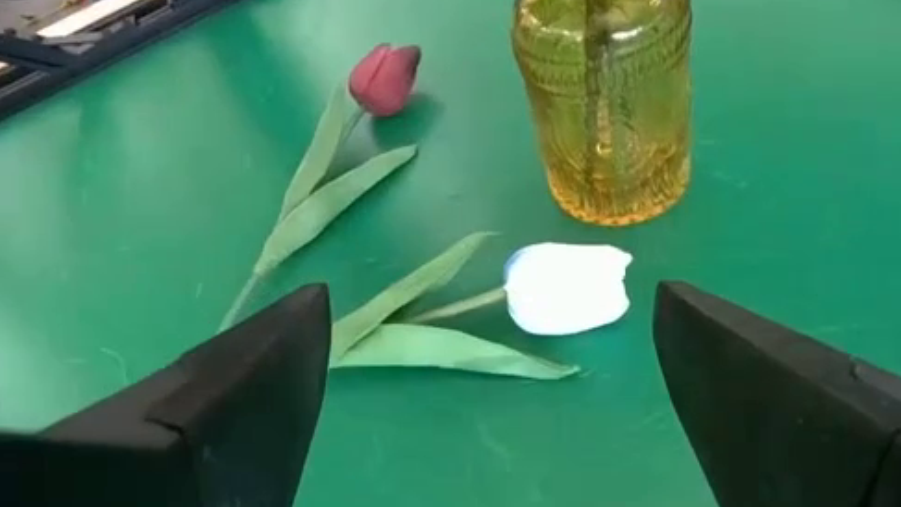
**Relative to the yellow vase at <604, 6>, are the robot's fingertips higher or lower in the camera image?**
lower

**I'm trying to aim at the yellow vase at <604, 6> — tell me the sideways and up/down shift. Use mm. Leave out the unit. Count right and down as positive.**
(+48, -50)

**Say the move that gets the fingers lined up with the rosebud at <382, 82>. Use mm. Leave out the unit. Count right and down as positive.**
(-36, -5)

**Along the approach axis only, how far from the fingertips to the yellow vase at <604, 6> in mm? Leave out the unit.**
112

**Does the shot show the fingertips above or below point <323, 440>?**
above

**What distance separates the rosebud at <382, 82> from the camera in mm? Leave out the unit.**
338

